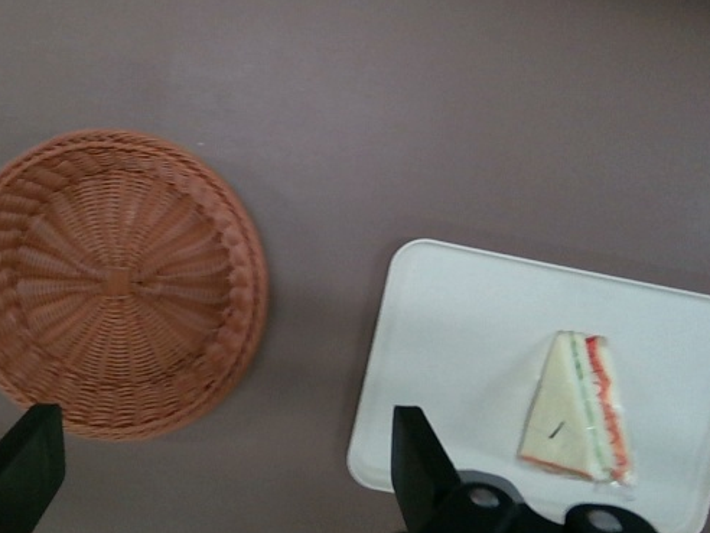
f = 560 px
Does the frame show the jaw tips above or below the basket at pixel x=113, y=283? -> Below.
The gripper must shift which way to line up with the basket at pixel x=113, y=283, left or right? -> Left.
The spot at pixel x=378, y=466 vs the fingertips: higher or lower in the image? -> Lower.
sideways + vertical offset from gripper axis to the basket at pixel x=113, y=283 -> Left 14.5cm / down 6.3cm.
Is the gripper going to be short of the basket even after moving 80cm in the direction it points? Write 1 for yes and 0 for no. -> 0
